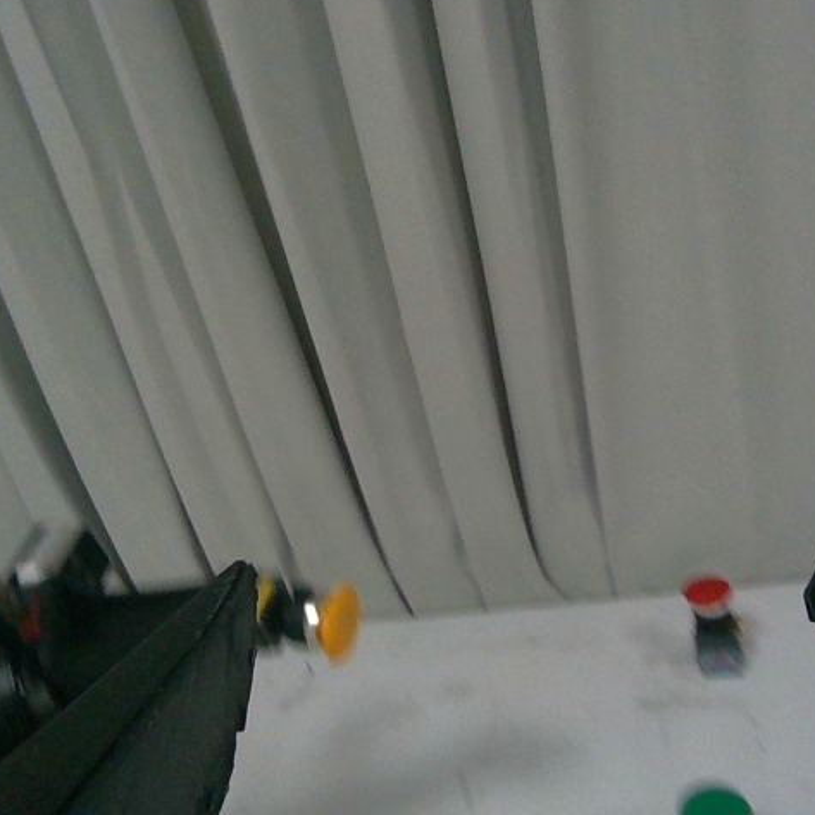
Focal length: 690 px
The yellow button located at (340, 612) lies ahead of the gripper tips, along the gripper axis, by 0.149 metres.
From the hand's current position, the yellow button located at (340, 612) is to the left.
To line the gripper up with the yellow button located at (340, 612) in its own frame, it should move 0.061 metres left and 0.167 metres down.
